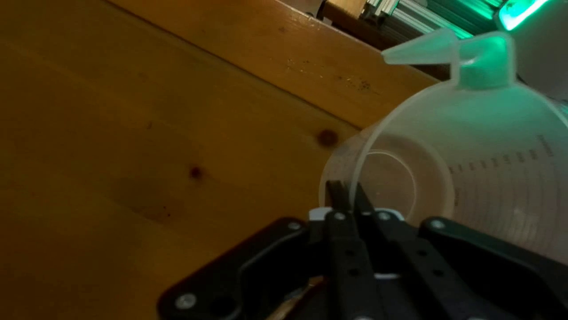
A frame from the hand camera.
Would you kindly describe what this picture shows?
A black gripper is at a translucent measuring jug with a handle, above a brown wooden surface, with a green glow in the upper right corner.
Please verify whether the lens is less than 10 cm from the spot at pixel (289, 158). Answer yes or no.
No
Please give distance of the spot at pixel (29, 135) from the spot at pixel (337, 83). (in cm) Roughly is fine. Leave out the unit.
29
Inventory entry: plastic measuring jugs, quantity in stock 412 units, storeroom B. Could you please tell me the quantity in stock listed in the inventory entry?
The quantity in stock is 412 units.
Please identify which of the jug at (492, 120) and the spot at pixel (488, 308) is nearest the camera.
spot at pixel (488, 308)
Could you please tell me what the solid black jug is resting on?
The jug is translucent, not black.
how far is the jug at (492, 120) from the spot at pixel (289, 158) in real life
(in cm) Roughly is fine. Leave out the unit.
16
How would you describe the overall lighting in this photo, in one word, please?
Dim
